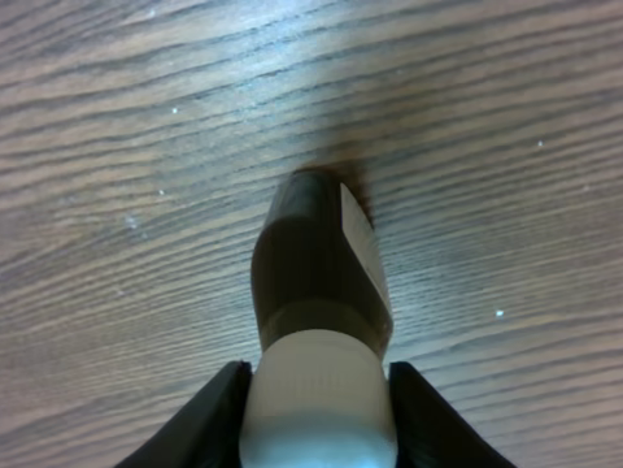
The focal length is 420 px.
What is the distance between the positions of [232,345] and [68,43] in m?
0.145

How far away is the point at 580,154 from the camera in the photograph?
0.160m

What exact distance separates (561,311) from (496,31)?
0.409 feet

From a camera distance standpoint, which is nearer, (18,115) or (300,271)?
(300,271)

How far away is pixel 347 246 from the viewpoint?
11.9 cm

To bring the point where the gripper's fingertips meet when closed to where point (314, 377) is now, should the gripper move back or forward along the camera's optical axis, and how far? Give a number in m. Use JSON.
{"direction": "back", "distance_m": 0.017}

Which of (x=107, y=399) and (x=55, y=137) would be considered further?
(x=107, y=399)

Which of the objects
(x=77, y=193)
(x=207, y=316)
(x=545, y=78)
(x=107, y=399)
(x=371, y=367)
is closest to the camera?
(x=371, y=367)

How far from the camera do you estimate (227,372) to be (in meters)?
0.085

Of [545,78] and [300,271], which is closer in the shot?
[300,271]

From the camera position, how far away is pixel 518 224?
0.173 m

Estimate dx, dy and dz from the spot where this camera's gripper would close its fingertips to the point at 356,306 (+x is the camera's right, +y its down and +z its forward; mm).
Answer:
(11, -17, 6)

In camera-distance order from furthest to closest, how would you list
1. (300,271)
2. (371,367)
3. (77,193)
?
(77,193)
(300,271)
(371,367)

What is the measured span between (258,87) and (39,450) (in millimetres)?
252

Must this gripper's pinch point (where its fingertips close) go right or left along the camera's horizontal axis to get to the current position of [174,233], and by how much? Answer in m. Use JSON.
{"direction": "left", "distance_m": 0.060}

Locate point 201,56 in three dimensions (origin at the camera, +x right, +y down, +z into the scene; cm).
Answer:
(-4.0, -6.5, 15.3)

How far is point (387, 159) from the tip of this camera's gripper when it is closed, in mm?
99

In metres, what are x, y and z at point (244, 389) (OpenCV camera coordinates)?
(-0.014, 0.033, 0.089)

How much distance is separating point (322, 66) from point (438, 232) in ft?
0.266

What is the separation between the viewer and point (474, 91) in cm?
15.2

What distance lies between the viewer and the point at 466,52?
5.79 inches

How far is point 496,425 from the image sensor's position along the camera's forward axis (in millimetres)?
221

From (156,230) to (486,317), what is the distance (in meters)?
0.154

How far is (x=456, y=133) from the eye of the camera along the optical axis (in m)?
0.159

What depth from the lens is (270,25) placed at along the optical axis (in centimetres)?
14.7

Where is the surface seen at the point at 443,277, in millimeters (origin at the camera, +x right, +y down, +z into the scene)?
(58, 19, 186)

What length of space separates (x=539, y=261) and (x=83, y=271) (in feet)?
0.670
